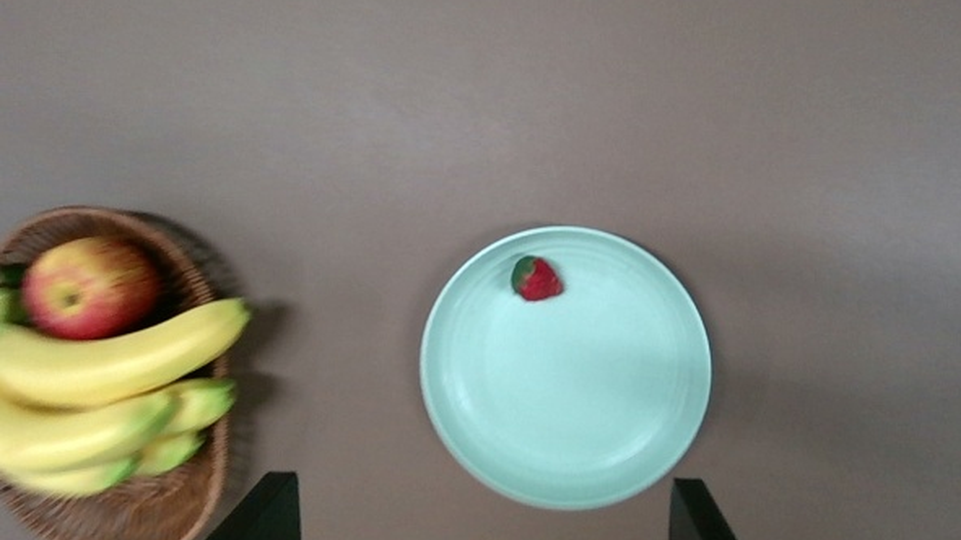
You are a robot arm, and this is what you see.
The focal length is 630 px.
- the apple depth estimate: 41 centimeters
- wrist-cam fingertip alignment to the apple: 28 centimeters left, 3 centimeters up
